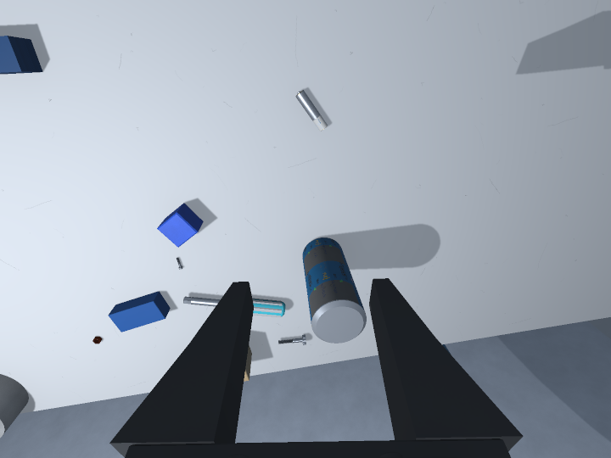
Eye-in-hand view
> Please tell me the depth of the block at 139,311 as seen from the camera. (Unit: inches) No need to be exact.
16 in
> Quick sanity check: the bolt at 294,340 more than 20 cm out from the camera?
yes
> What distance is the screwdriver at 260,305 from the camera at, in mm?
423 mm
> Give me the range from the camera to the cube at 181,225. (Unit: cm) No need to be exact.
35 cm
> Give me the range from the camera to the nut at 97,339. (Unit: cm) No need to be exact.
44 cm
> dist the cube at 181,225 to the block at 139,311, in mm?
147 mm
